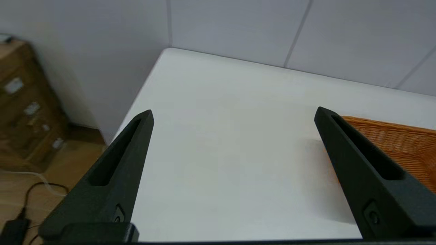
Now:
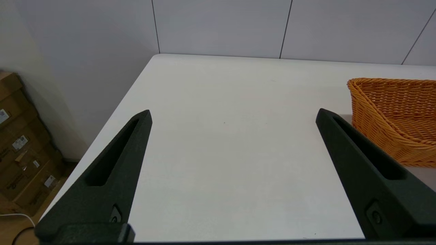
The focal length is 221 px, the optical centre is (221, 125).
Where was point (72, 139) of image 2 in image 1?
[79, 107]
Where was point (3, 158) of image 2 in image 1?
[17, 122]
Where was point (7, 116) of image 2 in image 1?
[22, 84]
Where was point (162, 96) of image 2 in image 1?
[171, 102]
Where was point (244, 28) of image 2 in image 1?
[255, 36]
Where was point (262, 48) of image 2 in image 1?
[269, 55]
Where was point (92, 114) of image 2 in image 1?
[100, 91]
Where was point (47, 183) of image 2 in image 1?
[55, 145]
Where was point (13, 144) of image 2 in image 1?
[26, 110]
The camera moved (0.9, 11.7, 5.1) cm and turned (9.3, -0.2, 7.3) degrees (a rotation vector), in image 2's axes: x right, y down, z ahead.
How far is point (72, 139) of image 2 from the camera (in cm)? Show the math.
Same point in image 1: (79, 107)
Lens distortion: small
Corrected for the turn = (79, 107) rotated by (-9.3, 0.2, -7.3) degrees = (80, 161)
Parallax in y = 161 - 139 = 22 px
Pixels from centre = 161 - 125 = 36 px
Depth = (focal length × move down - pixels from centre × move ahead) / parallax = (221 × 11.7 - 36 × 5.1) / 22 = (2585.7 - 183.6) / 22 = 2402.1 / 22 = 109.2 cm
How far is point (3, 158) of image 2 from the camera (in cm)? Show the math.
Same point in image 1: (17, 122)
Lens distortion: small
Corrected for the turn = (17, 122) rotated by (-9.3, 0.2, -7.3) degrees = (18, 185)
Parallax in y = 185 - 158 = 27 px
Pixels from centre = 185 - 125 = 60 px
Depth = (focal length × move down - pixels from centre × move ahead) / parallax = (221 × 11.7 - 60 × 5.1) / 27 = (2585.7 - 306) / 27 = 2279.7 / 27 = 84.4 cm
